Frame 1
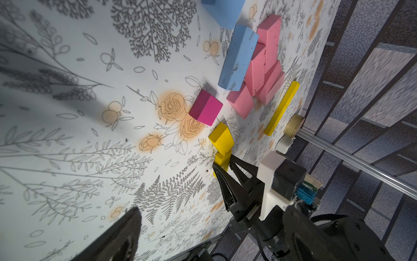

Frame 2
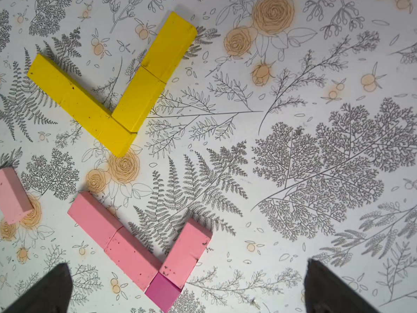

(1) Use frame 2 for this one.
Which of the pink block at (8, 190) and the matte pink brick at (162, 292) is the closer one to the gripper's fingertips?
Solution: the matte pink brick
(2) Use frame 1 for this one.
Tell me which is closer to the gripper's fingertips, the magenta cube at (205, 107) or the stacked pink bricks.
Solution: the magenta cube
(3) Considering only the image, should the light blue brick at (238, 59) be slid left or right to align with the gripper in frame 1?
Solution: left
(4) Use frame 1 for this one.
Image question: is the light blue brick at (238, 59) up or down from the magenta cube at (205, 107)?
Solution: up
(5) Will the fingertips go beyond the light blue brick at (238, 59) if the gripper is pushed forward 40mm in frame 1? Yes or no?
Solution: no
